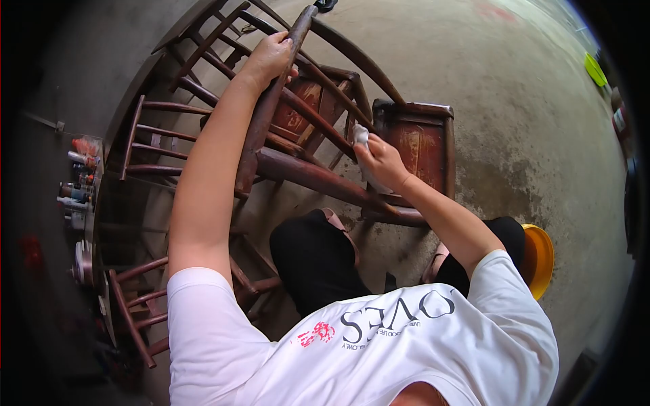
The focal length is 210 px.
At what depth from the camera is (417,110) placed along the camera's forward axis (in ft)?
1.676

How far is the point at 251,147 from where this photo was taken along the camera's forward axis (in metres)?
0.244

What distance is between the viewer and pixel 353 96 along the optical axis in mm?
669

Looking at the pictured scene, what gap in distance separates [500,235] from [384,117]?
1.444 ft

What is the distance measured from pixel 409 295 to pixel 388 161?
8.91 inches

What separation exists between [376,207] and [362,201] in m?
0.062

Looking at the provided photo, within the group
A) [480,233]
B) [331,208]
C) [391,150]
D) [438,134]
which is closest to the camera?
[480,233]

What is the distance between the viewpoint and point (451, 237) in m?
0.298

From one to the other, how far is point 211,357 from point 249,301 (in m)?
0.558

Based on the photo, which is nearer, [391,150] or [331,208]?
[391,150]

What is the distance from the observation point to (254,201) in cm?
101.3

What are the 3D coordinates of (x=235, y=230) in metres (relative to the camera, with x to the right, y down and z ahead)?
(-0.451, 0.129, 0.998)

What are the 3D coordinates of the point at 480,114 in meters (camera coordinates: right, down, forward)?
(0.745, -0.428, 0.707)

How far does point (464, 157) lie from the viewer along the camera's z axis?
2.379 feet

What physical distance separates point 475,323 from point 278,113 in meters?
0.779

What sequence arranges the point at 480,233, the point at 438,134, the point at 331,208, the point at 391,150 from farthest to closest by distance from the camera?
1. the point at 331,208
2. the point at 438,134
3. the point at 391,150
4. the point at 480,233

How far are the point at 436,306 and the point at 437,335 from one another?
1.95 inches

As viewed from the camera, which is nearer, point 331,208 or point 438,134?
point 438,134

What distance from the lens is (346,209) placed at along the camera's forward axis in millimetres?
856

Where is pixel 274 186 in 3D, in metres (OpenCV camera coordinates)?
(-0.229, -0.086, 0.970)

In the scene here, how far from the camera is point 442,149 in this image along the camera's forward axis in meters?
0.498

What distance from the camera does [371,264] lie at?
79.5 cm
